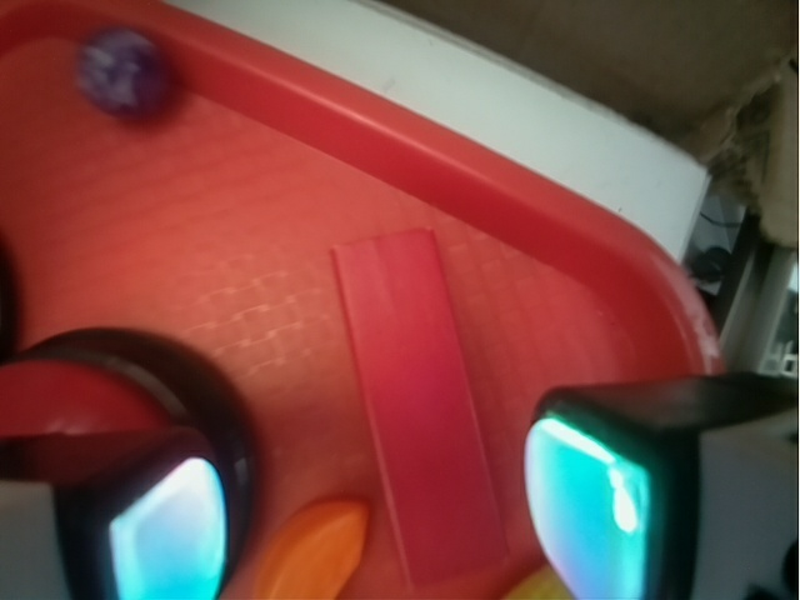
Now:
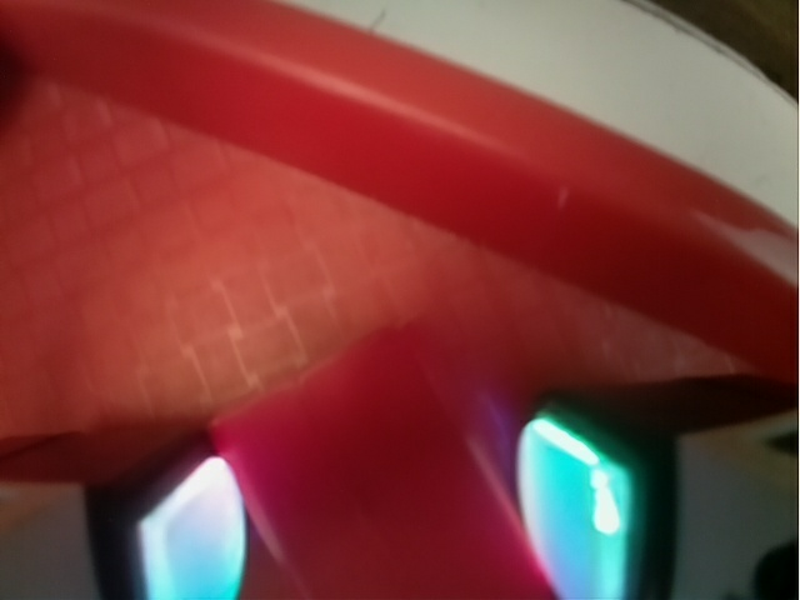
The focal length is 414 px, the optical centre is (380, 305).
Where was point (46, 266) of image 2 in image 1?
[195, 197]
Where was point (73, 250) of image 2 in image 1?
[212, 190]
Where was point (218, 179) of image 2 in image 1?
[298, 161]
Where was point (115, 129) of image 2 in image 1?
[241, 127]
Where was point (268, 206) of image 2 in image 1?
[323, 178]
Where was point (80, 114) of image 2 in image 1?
[219, 116]
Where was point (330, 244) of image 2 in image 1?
[355, 200]
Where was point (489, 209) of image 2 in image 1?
[437, 188]
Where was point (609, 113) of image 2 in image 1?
[511, 145]
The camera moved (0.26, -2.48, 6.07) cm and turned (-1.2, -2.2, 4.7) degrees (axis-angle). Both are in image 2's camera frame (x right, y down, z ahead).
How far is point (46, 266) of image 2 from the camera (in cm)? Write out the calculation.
Match in image 1: (195, 197)
Lens distortion: too large to triangulate
Depth by eye ≈ 6.7 cm
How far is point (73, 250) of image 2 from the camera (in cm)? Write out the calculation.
Match in image 1: (212, 190)
Lens distortion: too large to triangulate
Depth by eye ≈ 6.8 cm
